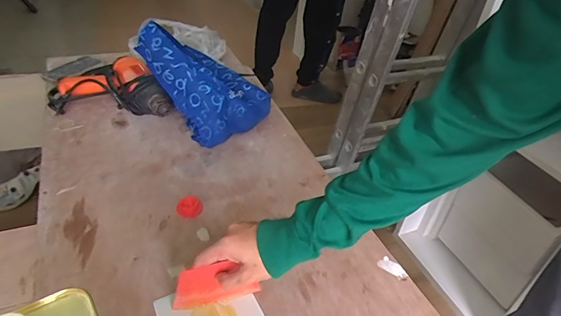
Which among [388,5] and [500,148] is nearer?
[500,148]

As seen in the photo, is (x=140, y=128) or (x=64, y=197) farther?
(x=140, y=128)

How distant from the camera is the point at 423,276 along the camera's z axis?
113.3cm

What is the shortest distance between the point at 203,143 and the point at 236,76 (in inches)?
8.27

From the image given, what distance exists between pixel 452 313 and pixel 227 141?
2.594 feet

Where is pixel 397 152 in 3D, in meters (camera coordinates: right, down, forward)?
(0.113, -0.005, 0.368)

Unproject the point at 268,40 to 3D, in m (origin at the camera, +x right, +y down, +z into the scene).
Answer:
(-0.056, -0.548, 1.779)

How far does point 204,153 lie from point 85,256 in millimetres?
283

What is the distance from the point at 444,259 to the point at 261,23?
1.228m

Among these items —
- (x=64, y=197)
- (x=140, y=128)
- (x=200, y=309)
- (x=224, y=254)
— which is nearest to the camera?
(x=224, y=254)

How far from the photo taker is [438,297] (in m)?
1.092

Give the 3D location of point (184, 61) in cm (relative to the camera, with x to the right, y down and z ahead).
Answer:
(-18.9, -19.0, 74.7)

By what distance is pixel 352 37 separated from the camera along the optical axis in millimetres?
2243

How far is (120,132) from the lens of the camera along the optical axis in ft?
2.589

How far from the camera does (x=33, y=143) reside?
1032 mm

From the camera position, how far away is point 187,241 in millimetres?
589

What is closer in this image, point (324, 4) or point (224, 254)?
point (224, 254)

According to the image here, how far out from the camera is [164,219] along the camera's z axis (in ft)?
2.018

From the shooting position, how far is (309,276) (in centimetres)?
55.0

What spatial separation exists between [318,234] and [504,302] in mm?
953

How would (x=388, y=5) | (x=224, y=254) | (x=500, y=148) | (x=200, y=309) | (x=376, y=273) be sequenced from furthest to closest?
(x=388, y=5) > (x=376, y=273) > (x=200, y=309) > (x=224, y=254) > (x=500, y=148)

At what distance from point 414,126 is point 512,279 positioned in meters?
0.999

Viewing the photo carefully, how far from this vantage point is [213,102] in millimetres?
735
